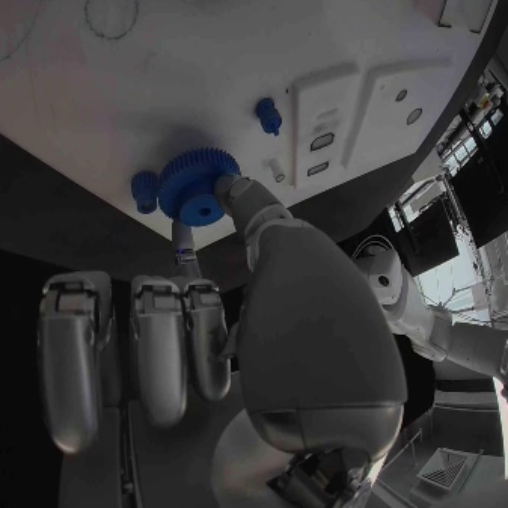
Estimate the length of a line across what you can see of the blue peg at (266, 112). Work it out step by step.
Real span ≈ 2.2 cm
Edges: (261, 100), (276, 134)
Span in the image = sqrt((276 - 261)^2 + (134 - 100)^2) = 37 px
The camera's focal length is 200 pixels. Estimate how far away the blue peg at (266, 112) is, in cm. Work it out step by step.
Distance = focal length * real span / span in the image = 200 * 2.2 / 37 = 11.9 cm
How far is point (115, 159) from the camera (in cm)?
11.8
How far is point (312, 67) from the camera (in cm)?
10.3
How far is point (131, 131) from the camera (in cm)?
10.7
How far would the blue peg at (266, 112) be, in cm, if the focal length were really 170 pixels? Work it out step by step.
Distance = focal length * real span / span in the image = 170 * 2.2 / 37 = 10.1 cm
